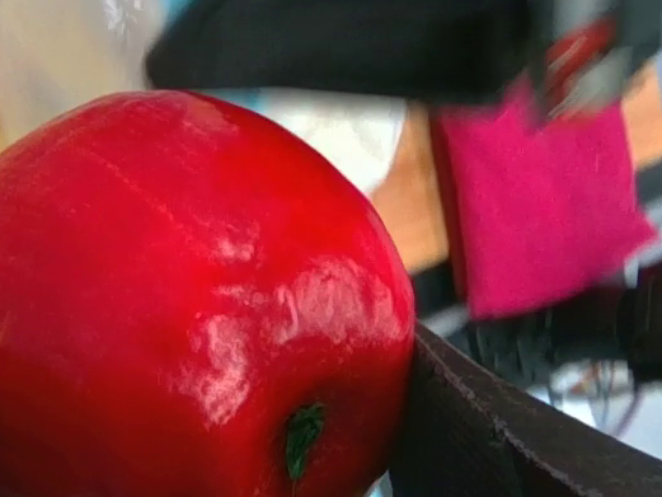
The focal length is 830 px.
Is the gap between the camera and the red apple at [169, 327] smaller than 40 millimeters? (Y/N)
N.
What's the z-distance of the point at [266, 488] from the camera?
Approx. 109 millimeters.
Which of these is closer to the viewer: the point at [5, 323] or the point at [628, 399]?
The point at [5, 323].
